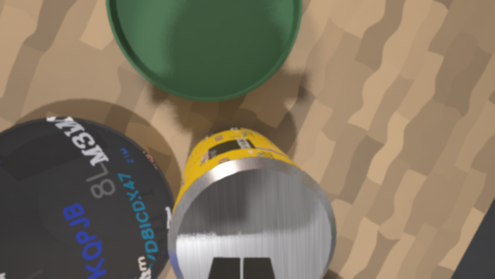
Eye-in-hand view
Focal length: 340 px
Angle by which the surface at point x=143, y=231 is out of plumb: 54°
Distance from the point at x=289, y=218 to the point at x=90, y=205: 0.160 m
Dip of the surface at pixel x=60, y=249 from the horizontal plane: 32°
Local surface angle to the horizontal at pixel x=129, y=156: 41°
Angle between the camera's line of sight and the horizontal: 79°
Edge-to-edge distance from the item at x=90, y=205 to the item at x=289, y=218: 0.004 m
